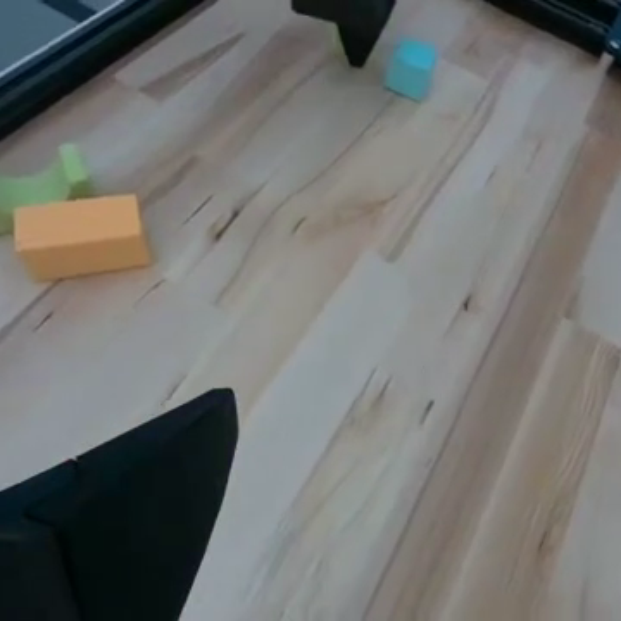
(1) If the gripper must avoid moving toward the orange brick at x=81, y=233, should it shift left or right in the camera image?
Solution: right
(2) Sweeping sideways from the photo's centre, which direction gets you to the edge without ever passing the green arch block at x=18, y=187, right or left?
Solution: right
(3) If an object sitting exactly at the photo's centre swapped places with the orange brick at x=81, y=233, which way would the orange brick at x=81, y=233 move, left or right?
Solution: right
